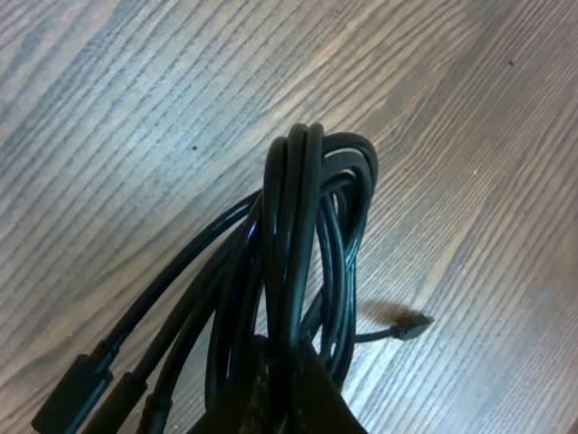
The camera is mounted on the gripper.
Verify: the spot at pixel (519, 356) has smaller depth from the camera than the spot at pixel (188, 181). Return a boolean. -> false
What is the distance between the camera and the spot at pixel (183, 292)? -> Maybe 0.240 metres.
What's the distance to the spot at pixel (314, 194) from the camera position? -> Approximately 0.088 metres.
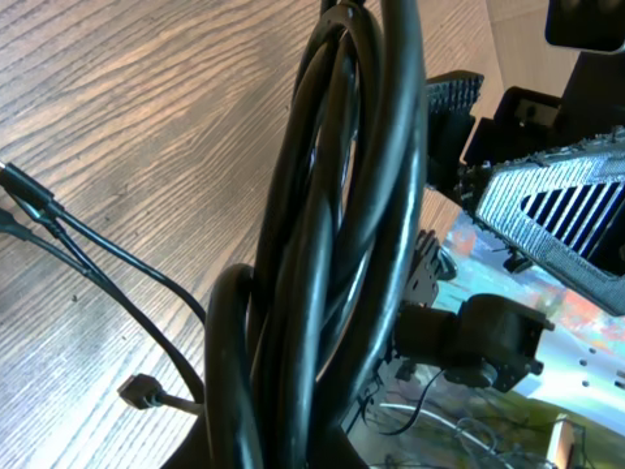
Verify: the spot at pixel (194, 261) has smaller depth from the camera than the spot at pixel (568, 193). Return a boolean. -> false
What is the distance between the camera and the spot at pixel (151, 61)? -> Maybe 0.295 metres.
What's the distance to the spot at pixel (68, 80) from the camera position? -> Approximately 0.253 metres.
